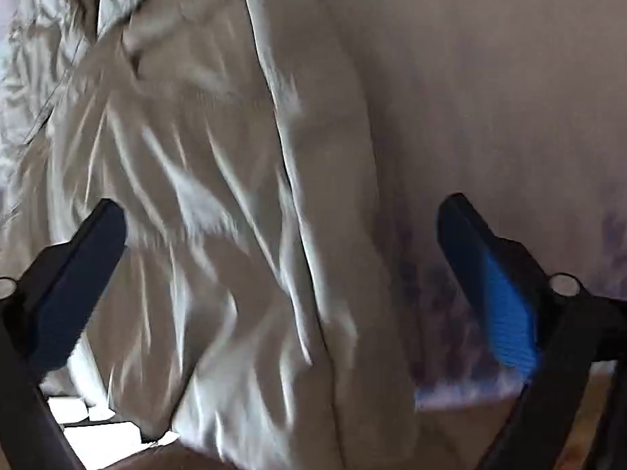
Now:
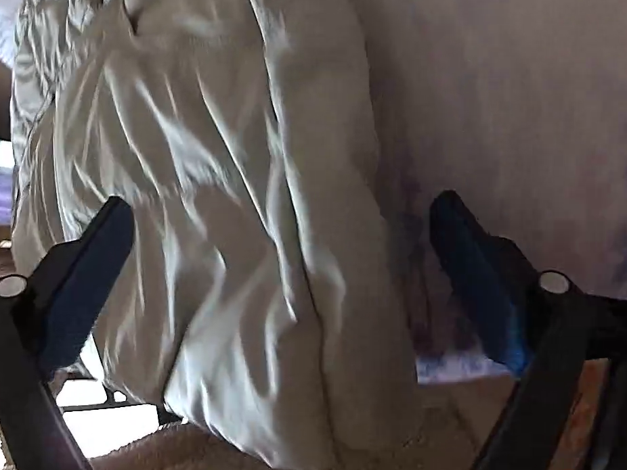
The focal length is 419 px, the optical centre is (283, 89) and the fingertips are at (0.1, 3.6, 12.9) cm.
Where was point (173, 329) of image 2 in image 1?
[181, 365]
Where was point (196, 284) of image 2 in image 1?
[206, 324]
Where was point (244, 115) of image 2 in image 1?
[257, 174]
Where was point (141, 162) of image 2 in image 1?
[146, 205]
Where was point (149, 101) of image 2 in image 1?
[157, 149]
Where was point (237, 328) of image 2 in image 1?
[252, 367]
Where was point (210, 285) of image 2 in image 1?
[220, 326]
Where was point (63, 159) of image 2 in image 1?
[62, 195]
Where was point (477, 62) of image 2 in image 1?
[471, 124]
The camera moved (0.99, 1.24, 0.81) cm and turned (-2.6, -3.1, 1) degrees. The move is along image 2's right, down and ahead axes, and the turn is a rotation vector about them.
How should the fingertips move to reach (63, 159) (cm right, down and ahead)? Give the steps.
In image 1: (62, 195)
Lens distortion: too large to triangulate
Depth by eye ≈ 22.0 cm
Right of the camera ≈ -13.0 cm
Down from the camera ≈ 4.1 cm
From the fingertips = (right, down, depth) - fingertips = (-13.0, 4.1, 22.0) - (0.1, 3.6, 12.9) = (-13.1, 0.5, 9.1) cm
Between the fingers? no
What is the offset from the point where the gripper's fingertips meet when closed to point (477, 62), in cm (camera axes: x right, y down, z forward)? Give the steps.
In image 1: (471, 124)
Lens distortion: too large to triangulate
Depth by eye ≈ 11.3 cm
Right of the camera ≈ 5.6 cm
Down from the camera ≈ -0.8 cm
From the fingertips = (right, down, depth) - fingertips = (5.6, -0.8, 11.3) - (0.1, 3.6, 12.9) = (5.5, -4.4, -1.6) cm
Between the fingers? no
